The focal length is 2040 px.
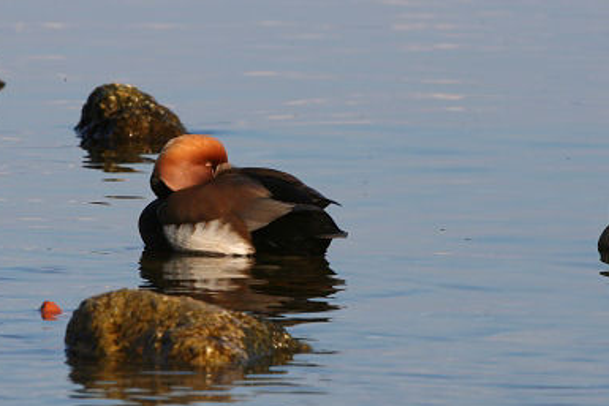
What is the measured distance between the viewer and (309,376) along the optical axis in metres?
11.2

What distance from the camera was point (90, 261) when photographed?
1462 cm

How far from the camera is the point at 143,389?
1081 centimetres

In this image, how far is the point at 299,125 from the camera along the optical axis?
66.3 ft

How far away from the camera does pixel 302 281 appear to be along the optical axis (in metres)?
14.4

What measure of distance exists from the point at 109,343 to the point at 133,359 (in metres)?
0.17

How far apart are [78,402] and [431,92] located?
11.9 metres

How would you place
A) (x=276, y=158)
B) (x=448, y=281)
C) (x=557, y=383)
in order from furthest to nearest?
1. (x=276, y=158)
2. (x=448, y=281)
3. (x=557, y=383)

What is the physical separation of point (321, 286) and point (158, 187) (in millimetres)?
2384

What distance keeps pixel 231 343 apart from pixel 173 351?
13.0 inches

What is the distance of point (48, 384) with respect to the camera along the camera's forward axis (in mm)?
10831

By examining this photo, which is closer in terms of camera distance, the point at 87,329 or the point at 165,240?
the point at 87,329

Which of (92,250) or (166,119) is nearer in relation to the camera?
(92,250)

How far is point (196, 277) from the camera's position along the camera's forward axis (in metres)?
14.7

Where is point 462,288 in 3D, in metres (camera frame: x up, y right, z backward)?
(-0.58, 1.07, -13.81)

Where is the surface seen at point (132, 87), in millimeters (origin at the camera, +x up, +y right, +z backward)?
(1153, -1721, -20308)

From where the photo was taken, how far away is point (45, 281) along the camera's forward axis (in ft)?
44.9

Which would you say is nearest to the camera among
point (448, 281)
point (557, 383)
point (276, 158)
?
point (557, 383)

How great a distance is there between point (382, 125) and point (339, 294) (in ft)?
21.5

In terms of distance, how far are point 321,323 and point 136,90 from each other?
7.92 m

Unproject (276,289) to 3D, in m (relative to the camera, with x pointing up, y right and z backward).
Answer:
(-0.61, -0.20, -14.28)

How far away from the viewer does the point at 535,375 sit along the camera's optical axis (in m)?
11.3
